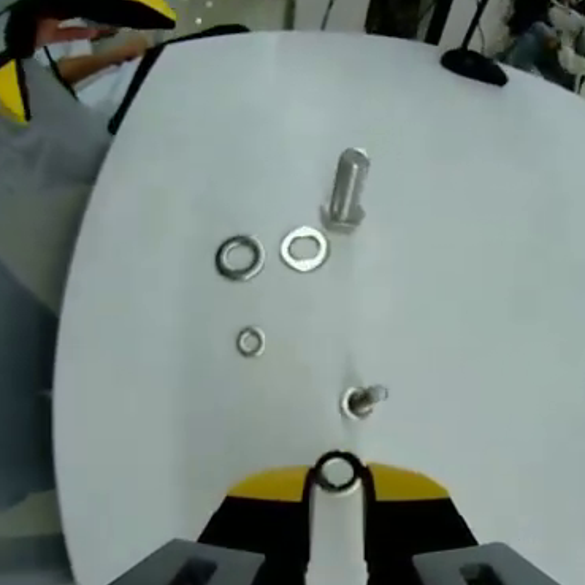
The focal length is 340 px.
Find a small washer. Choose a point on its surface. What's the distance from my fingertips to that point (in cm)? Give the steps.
Where the fingertips would meet: at (337, 472), depth: about 12.5 cm
Small washer: at (300, 233), depth: about 24.1 cm
Ahead = object depth - fingertip depth = 24.1 - 12.5 = 11.6 cm
Right of the fingertips: about -2.4 cm
Down from the fingertips: about -12.4 cm
Distance = sqrt(ahead^2 + right^2 + down^2) = sqrt(11.6^2 + (-2.4)^2 + (-12.4)^2) = 17.1 cm
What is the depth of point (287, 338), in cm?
21.5
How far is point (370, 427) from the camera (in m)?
0.201
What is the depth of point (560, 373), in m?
0.227
